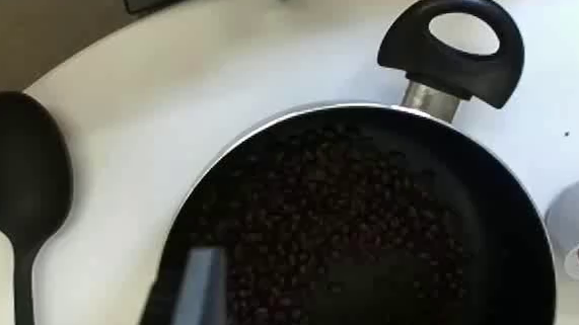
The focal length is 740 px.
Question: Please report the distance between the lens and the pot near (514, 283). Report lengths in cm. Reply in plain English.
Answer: The distance from the camera to the pot near (514, 283) is 52 centimeters.

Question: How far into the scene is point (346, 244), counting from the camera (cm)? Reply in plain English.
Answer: Along the camera's viewing axis, point (346, 244) is 56 centimeters out.

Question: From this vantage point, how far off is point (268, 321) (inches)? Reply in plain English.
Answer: Along the camera's viewing axis, point (268, 321) is 22 inches out.

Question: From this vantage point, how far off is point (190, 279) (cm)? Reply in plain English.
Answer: Looking through the camera, point (190, 279) is about 14 centimeters away.

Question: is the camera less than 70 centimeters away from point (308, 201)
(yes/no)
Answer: Yes

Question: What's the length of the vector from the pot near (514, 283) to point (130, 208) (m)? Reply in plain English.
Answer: The 3D distance between the pot near (514, 283) and point (130, 208) comes to 0.29 meters.

